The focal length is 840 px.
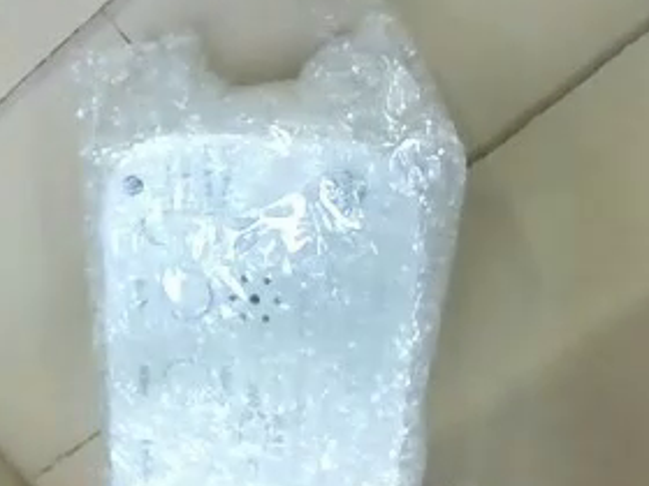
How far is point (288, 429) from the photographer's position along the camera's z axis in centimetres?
18.6

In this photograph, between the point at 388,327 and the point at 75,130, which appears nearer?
the point at 388,327

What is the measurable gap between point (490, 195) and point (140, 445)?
0.364 feet

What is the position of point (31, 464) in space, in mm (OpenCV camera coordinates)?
(-95, 73, 259)

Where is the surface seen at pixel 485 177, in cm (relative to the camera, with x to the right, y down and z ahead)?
(4.3, -1.7, 22.2)

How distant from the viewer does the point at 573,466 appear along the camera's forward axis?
0.244 metres

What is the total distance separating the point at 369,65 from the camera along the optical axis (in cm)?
18.3

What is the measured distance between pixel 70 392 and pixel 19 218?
0.057 m

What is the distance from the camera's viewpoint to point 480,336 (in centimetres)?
23.5

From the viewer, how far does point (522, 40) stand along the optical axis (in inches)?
8.33

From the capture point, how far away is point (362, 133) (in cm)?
17.3

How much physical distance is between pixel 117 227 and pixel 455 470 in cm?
13.0

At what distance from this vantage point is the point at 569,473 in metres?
0.244

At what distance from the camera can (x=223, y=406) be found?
18.6cm

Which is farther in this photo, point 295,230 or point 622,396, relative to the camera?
point 622,396

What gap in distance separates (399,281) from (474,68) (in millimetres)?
69

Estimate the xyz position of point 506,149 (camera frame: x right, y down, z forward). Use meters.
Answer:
(0.049, -0.025, 0.219)

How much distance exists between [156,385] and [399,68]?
8.9 cm

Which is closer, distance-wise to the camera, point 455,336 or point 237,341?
point 237,341

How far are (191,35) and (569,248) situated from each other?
0.116 m

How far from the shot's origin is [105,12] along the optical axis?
21.6cm
